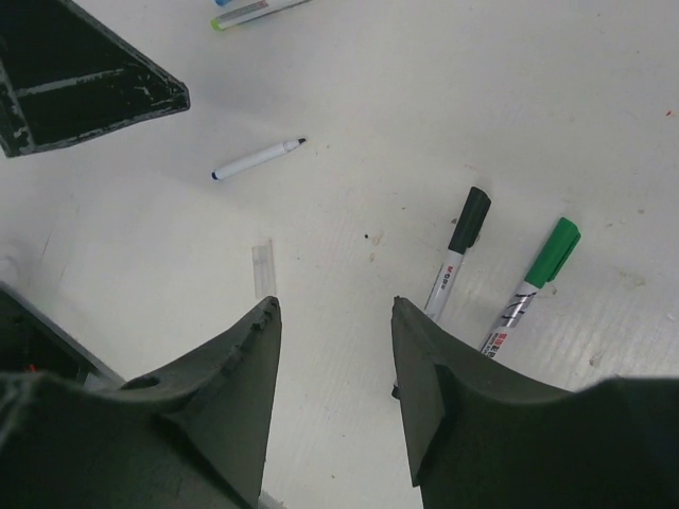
Question: To separate the green-capped pen at (564, 238) from the gripper, is it good advice to move the green-capped pen at (564, 238) toward the camera image's left?
Answer: no

Question: Measuring distance in pixels from the image's bottom edge, which of the green-capped pen at (564, 238) or the white pen at (281, 148) is closer?
Answer: the green-capped pen

Question: If you slide a card upward over the picture from the bottom, which of the white pen at (281, 148) or the green-capped pen at (564, 238) disappears sooner?
Answer: the green-capped pen

